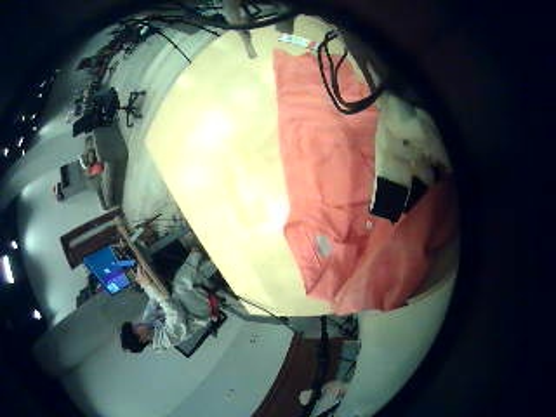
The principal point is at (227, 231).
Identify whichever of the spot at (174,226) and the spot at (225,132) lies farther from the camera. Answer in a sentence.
Between the spot at (174,226) and the spot at (225,132), the one lying at greater depth is the spot at (174,226).
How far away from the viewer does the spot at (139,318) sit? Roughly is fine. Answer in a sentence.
From the lens, the spot at (139,318) is about 1469 millimeters away.
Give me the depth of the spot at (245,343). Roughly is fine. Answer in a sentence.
The range from the camera to the spot at (245,343) is 1442 millimeters.
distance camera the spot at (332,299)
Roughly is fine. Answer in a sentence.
In camera coordinates, the spot at (332,299) has a depth of 184 millimeters.
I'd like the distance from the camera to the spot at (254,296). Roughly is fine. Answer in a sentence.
The photo places the spot at (254,296) at a depth of 398 millimeters.
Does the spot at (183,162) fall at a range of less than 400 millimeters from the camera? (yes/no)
Yes
